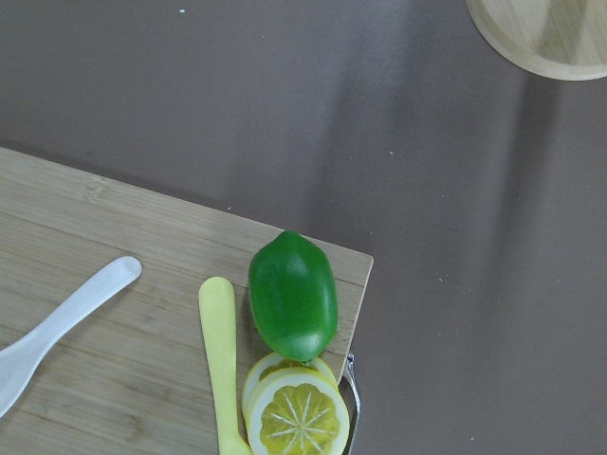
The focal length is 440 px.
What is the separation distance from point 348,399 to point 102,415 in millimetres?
152

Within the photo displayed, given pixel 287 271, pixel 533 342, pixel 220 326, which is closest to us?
pixel 287 271

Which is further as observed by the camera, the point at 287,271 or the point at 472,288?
the point at 472,288

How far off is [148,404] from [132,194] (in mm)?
132

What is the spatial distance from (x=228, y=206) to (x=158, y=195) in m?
0.045

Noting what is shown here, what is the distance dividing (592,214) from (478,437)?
166 mm

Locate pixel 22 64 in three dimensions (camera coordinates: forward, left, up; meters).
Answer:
(0.313, 0.203, 0.116)

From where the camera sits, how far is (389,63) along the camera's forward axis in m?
0.311

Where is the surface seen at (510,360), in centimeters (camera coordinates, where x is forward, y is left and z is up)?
(28.5, -13.4, -8.8)

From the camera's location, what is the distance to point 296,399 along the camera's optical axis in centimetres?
25.2

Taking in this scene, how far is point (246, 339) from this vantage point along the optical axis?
0.892ft

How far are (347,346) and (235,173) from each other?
13.7cm

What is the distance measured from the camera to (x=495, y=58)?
310 mm

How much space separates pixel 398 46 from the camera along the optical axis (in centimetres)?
31.2

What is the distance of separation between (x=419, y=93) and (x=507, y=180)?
85mm

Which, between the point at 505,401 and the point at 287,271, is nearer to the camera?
the point at 287,271

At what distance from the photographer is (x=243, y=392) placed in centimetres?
26.3

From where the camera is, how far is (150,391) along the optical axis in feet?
0.885

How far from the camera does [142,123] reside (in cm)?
30.8

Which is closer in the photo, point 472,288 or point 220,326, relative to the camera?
point 220,326

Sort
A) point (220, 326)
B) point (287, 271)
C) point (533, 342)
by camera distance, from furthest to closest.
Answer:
point (533, 342) > point (220, 326) > point (287, 271)

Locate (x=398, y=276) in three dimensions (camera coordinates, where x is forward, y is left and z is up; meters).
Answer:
(0.293, -0.063, -0.034)

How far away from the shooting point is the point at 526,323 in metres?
0.288
